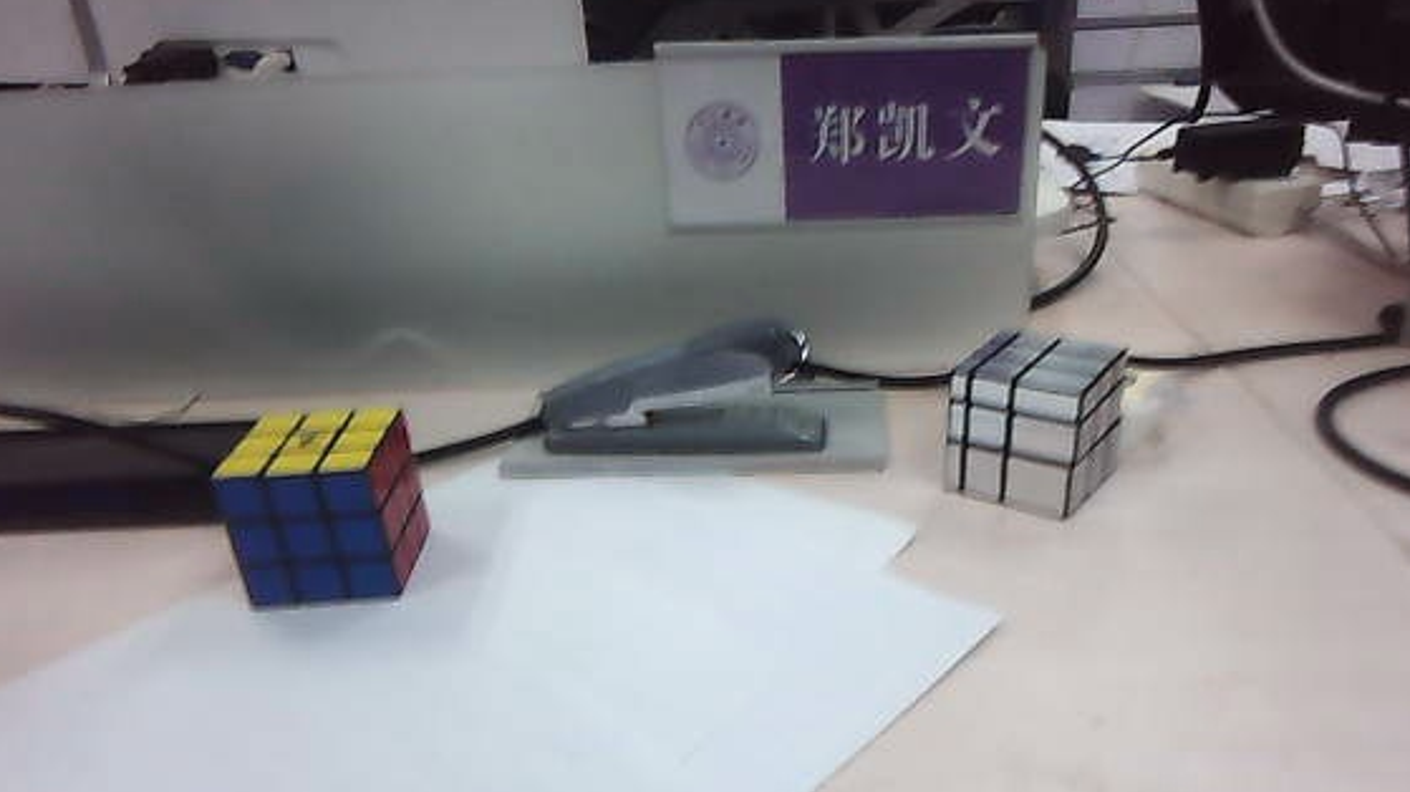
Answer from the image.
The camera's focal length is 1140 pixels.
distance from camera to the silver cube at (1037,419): 0.464 metres.
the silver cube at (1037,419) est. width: 0.077 metres.
